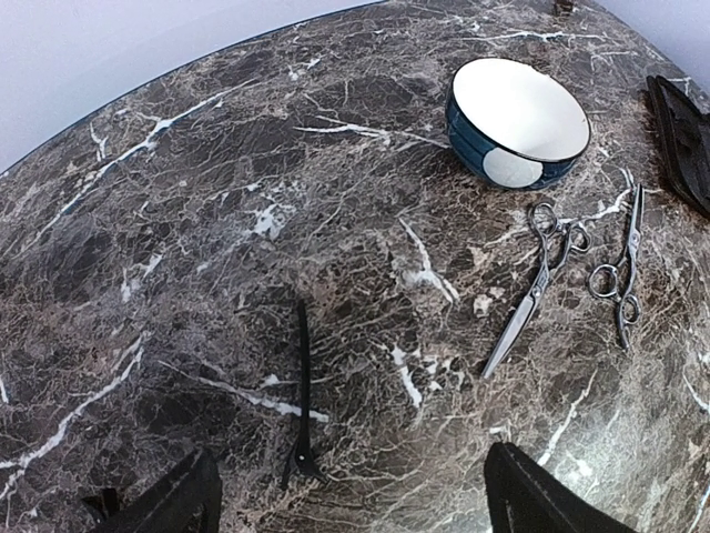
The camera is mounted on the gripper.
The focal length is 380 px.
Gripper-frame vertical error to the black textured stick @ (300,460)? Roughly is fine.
Move the gripper 9 cm down.
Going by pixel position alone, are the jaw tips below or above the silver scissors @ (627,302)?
The jaw tips appear below the silver scissors @ (627,302) in the frame.
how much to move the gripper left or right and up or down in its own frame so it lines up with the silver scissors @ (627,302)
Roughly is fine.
Shift 22 cm right and 4 cm down.
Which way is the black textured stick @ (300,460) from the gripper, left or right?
I'd say left.
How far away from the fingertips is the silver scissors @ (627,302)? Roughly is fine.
26 cm from the fingertips.
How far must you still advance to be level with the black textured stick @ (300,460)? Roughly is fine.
About 7 cm along the axis.
